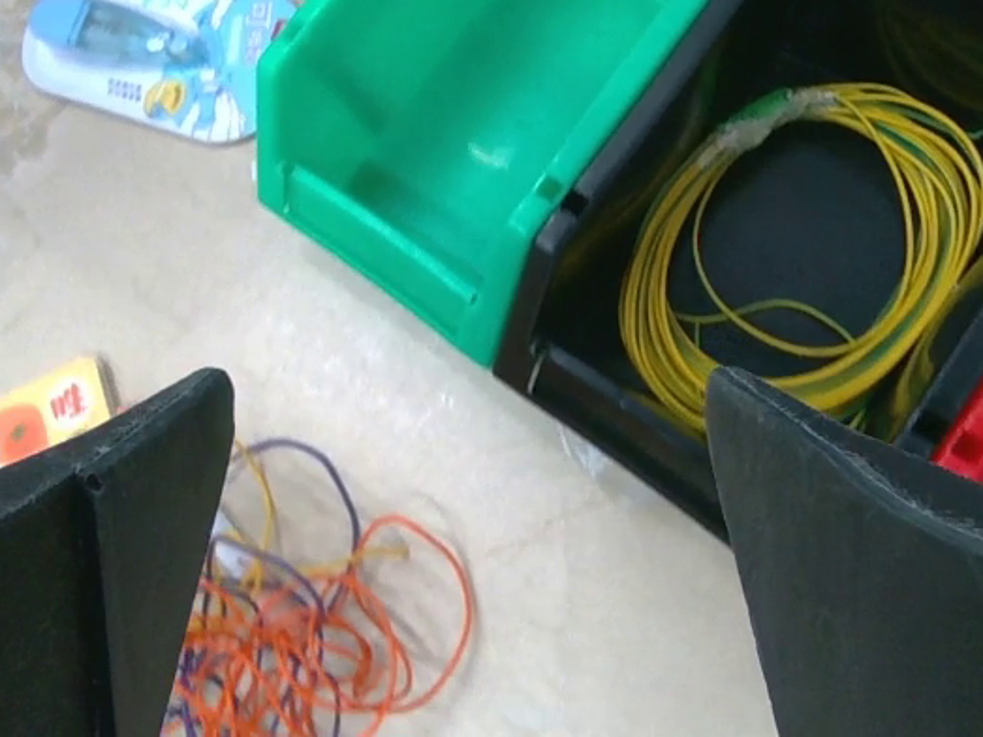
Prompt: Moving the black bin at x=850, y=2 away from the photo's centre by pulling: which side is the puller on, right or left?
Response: right

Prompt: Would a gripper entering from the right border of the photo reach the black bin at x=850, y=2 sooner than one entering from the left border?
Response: yes

